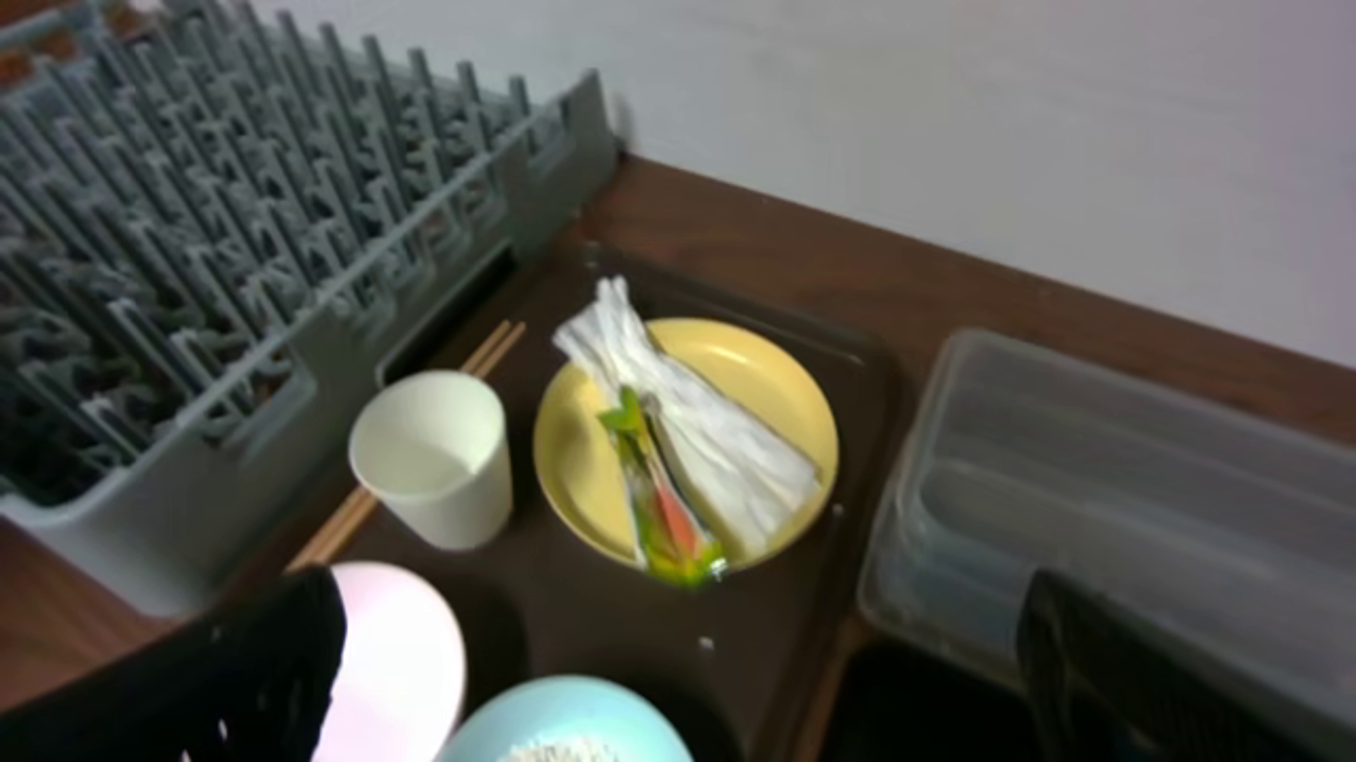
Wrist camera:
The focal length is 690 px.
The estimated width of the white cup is 95 mm.
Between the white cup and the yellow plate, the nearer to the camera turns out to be the white cup.
